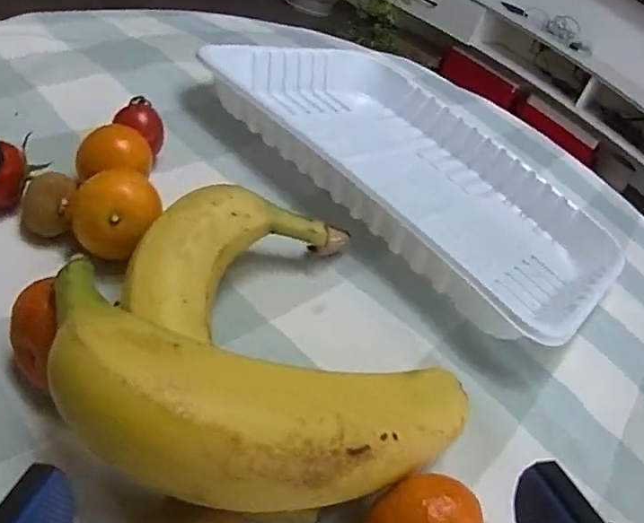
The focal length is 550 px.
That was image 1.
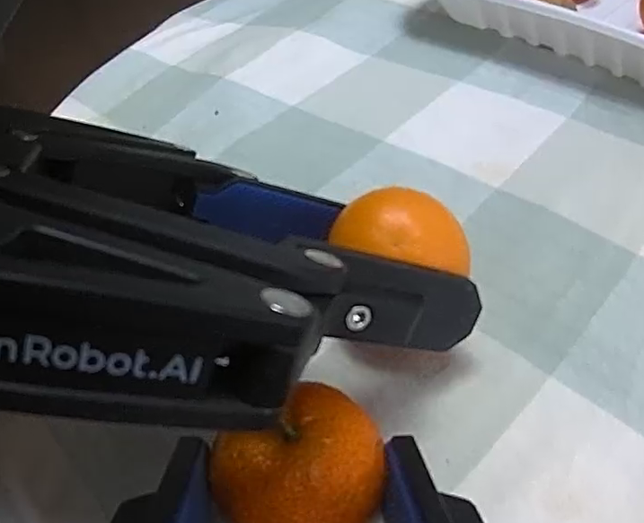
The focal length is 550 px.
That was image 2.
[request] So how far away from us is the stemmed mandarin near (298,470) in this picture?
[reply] about 0.103 m
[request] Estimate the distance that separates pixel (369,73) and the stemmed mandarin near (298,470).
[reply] about 0.206 m
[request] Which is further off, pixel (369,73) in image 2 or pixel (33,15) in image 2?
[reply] pixel (33,15) in image 2
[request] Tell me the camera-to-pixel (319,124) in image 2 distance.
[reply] about 0.237 m
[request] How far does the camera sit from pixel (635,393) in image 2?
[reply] about 0.123 m
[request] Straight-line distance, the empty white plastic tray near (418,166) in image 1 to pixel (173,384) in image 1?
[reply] about 0.299 m
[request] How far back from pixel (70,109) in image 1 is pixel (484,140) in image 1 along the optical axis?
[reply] about 0.120 m
